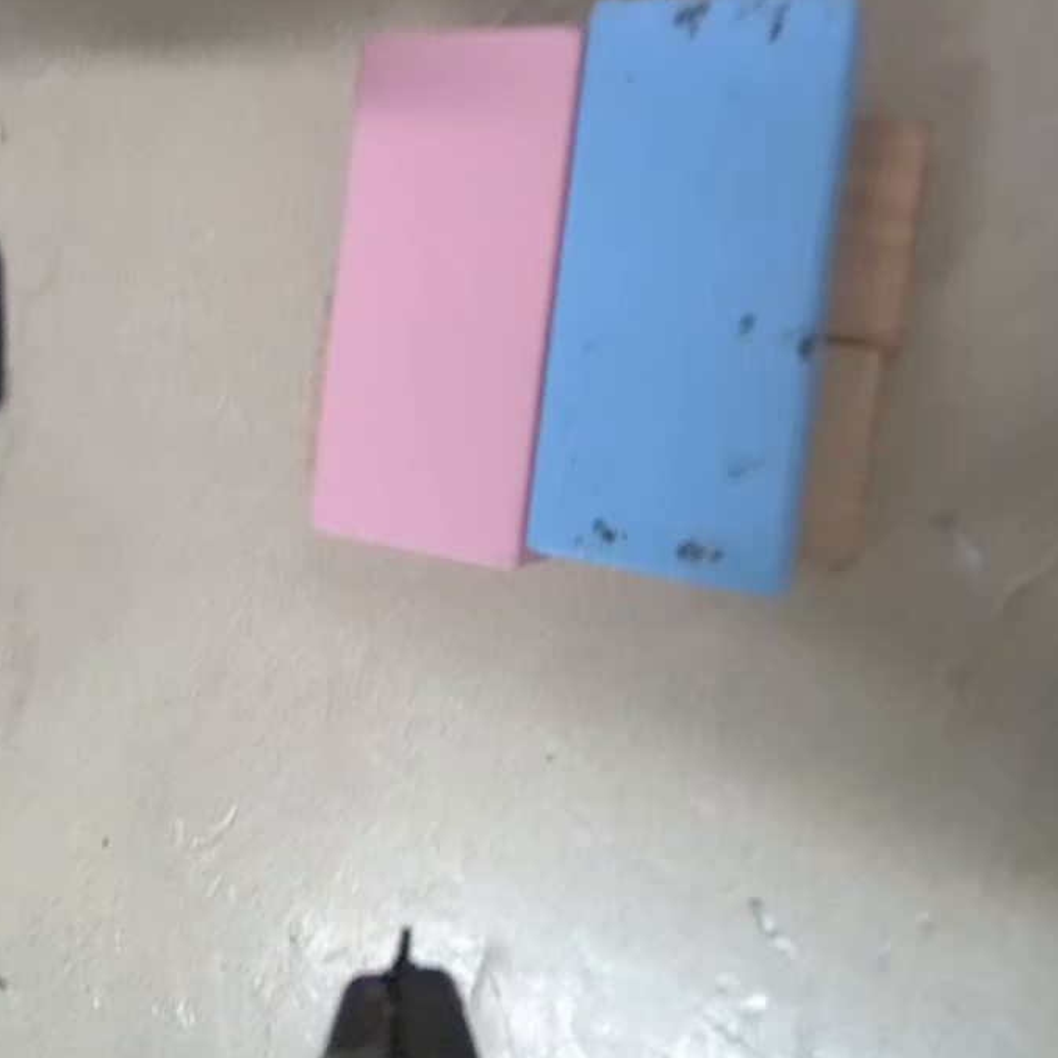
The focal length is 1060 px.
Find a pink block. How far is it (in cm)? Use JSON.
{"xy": [462, 110], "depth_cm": 12.9}
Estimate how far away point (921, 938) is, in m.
0.133
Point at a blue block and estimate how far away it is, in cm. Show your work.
Position in the image: (712, 135)
Opposite edges: (560, 262), (826, 295)
Size in the image = √((826 − 560)² + (295 − 262)²) = 268 px
Actual size ≈ 2.9 cm
Depth = focal length × actual size ÷ size in the image = 1060 × 2.9 ÷ 268 = 11.5 cm
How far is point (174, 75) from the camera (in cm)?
18.4
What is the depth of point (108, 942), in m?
0.190
